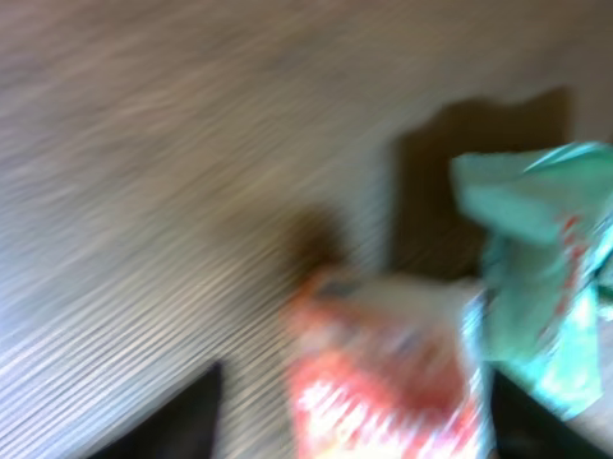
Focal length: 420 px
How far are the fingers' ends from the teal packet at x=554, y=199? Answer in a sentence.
The gap from the gripper tips to the teal packet at x=554, y=199 is around 9.0 centimetres.
